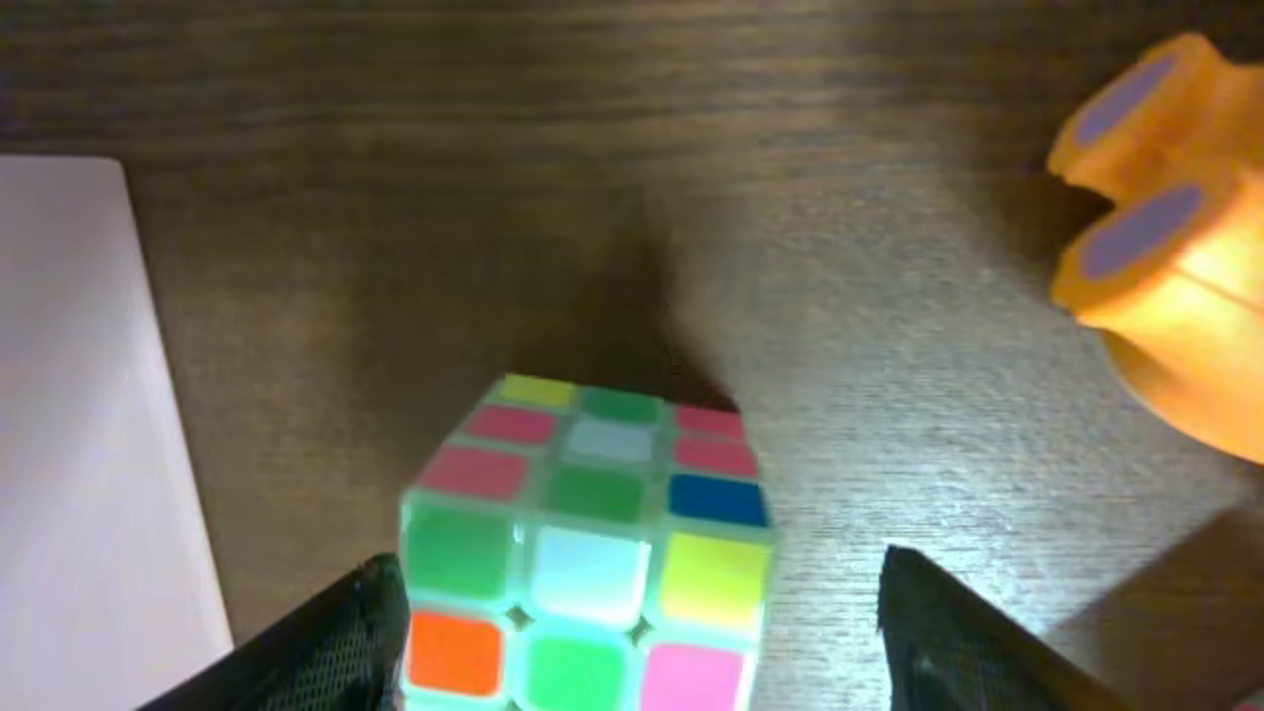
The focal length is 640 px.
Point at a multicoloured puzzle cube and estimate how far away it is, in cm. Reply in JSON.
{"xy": [585, 524], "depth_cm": 9.7}
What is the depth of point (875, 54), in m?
0.124
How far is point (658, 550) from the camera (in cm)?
9.7
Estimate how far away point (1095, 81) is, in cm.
12.3
